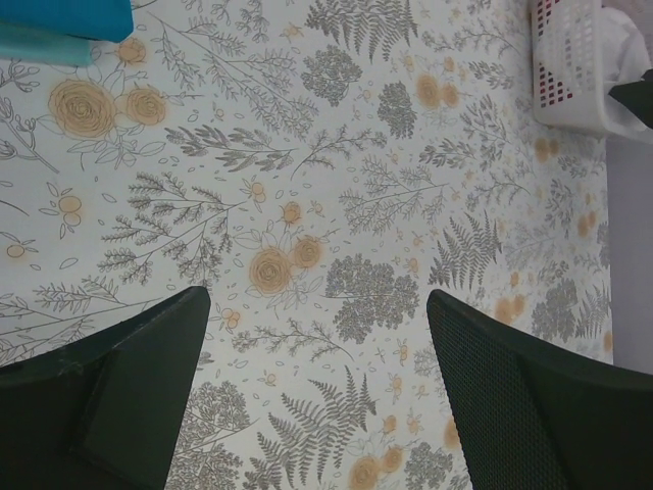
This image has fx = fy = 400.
1. Is the camera more than 0.6 m away from pixel (428, 364)? Yes or no?
no
2. Give me the range from the camera to pixel (567, 51). (Unit: m)
0.530 m
3. Let me know whether pixel (66, 473) is farther from the camera than 0.03 m. Yes or no?
yes
4. What's the camera's distance to pixel (460, 228)? (Unit: m)
0.496 m
5. Is pixel (562, 204) out past 0.9 m from the camera? Yes or no?
no
6. How far is pixel (219, 436) from where the picture was taken? (Unit: m)
0.320 m
7. Please tell me the depth of pixel (297, 283) as seen from the camera. (Unit: m)
0.362 m
